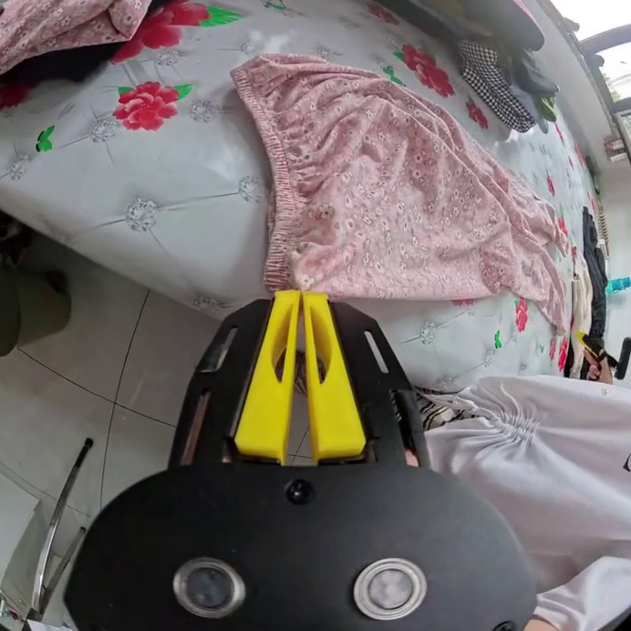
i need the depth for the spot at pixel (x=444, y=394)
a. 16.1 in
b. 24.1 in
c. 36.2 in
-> a.
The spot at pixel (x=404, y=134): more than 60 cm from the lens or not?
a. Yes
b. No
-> b.
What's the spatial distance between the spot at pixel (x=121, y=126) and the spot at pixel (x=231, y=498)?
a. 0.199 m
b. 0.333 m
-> b.
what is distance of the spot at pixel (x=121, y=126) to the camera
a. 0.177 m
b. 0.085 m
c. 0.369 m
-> a.
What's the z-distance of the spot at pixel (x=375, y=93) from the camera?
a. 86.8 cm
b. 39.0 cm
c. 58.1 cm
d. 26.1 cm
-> d.
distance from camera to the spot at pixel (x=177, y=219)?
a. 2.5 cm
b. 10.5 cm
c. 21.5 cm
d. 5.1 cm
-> c.
